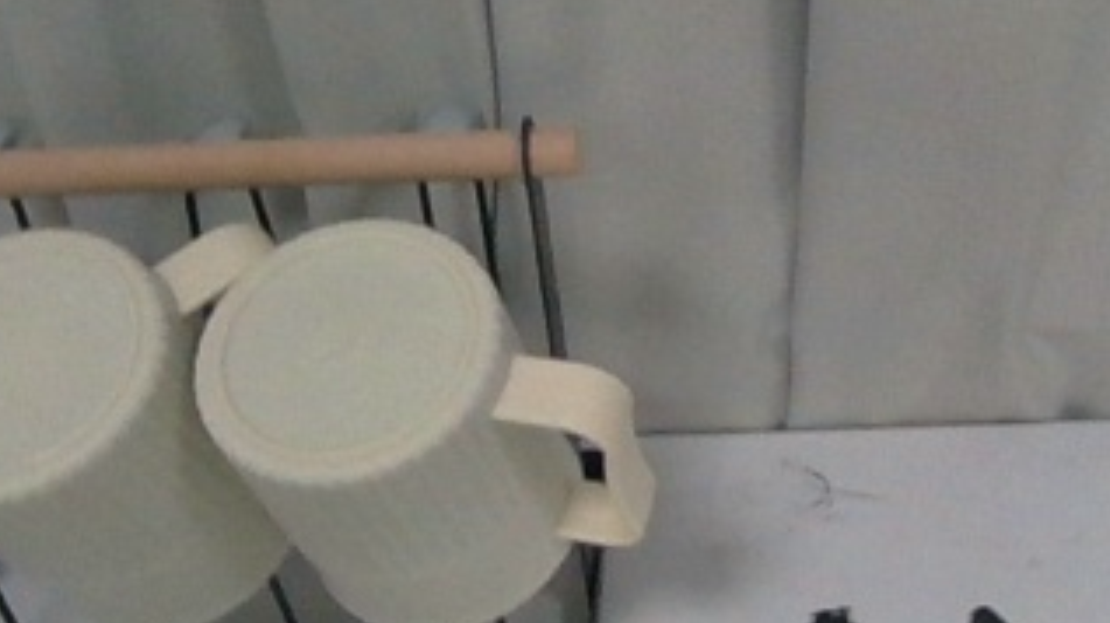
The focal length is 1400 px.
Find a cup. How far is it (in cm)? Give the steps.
Pixel: (369, 393)
Edges: (284, 527), (517, 348)
Apparent span = √((517 − 284)² + (527 − 348)²) = 294 px
Physical span ≈ 7.3 cm
Depth = focal length × physical span / apparent span = 1400 × 7.3 / 294 = 34.8 cm
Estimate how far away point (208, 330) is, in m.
0.336
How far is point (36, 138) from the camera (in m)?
0.453
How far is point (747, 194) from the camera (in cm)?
46.5
